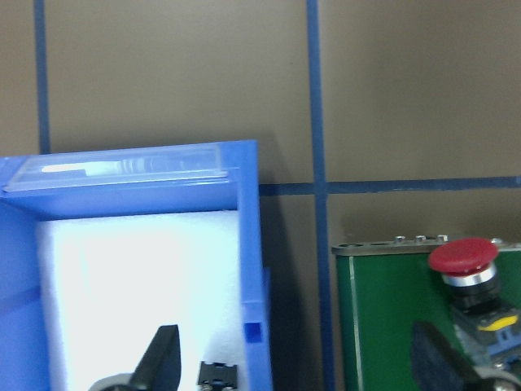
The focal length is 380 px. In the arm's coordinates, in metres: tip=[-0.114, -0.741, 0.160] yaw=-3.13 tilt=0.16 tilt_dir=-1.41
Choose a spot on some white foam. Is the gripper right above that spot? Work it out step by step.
White foam: pixel (122, 277)
Spot straight below the gripper: (283, 271)
Gap right in the image ≈ -0.130 m
Gap up in the image ≈ 0.003 m
Image right, in the arm's axes = (cos(yaw), sin(yaw)) = (cos(-3.13), sin(-3.13)) = (-1.000, -0.012)
Image up, in the arm's axes = (-sin(yaw), cos(yaw)) = (0.012, -1.000)
Move = gap right × image right + gap up × image up = -0.130 × (-1.000, -0.012) + 0.003 × (0.012, -1.000) = (0.130, -0.001) m
New position = tip + move = (-0.114, -0.741) + (0.130, -0.001) = (0.016, -0.742) m
Length of the move = √(0.130² + (-0.001)²) = 0.130 m
Lined up (within 0.02 m)? 0.130 ≥ 0.02, so no
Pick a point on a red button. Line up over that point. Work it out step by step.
Red button: pixel (464, 257)
Spot straight below the gripper: (283, 271)
Gap right in the image ≈ 0.105 m
Gap up in the image ≈ 0.022 m
Image right, in the arm's axes = (cos(yaw), sin(yaw)) = (cos(-3.13), sin(-3.13)) = (-1.000, -0.012)
Image up, in the arm's axes = (-sin(yaw), cos(yaw)) = (0.012, -1.000)
Move = gap right × image right + gap up × image up = 0.105 × (-1.000, -0.012) + 0.022 × (0.012, -1.000) = (-0.105, -0.023) m
New position = tip + move = (-0.114, -0.741) + (-0.105, -0.023) = (-0.219, -0.764) m
Length of the move = √((-0.105)² + (-0.023)²) = 0.107 m
Lined up already (within 0.02 m)? 0.107 ≥ 0.02, so no
